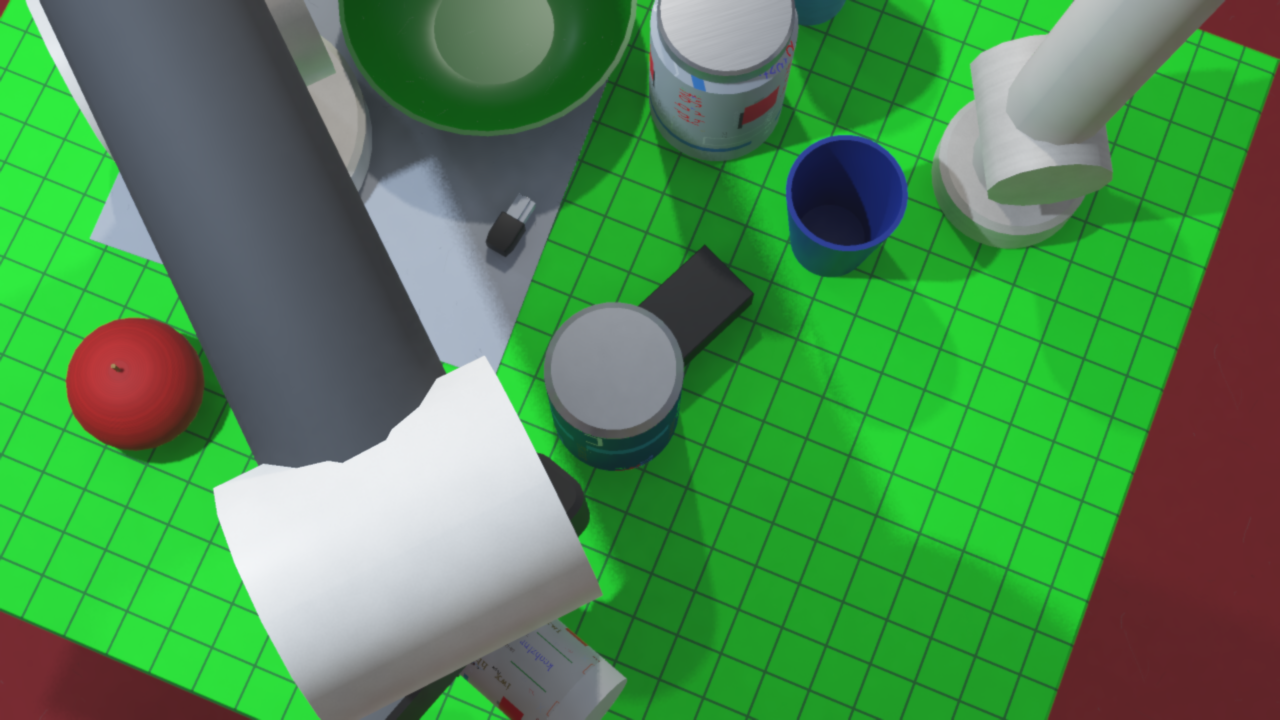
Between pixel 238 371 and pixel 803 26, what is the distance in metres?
0.52

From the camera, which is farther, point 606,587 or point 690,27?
point 606,587

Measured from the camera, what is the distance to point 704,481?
102.6 cm

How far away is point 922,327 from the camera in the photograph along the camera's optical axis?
1047 mm

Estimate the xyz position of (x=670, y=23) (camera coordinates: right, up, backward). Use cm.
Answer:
(1.6, 18.1, -94.7)

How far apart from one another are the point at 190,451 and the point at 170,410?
56 millimetres

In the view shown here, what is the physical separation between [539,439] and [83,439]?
0.27m

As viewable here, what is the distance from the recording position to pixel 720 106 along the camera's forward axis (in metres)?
0.98

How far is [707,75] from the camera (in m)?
0.95

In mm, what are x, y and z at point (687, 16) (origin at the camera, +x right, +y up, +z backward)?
(26, 185, -948)

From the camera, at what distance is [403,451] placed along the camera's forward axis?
2.213ft

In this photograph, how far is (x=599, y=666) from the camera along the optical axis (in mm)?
898

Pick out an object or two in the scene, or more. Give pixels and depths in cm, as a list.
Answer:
- can [614,385]: 92.6 cm
- plug [510,226]: 104.5 cm

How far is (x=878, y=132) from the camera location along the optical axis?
1075 millimetres

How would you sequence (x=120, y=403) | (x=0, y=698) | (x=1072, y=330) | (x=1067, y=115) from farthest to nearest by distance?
(x=0, y=698) > (x=1072, y=330) > (x=120, y=403) > (x=1067, y=115)

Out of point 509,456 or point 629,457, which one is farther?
point 629,457

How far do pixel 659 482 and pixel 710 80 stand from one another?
0.23 metres

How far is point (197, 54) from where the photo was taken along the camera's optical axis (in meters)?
0.70
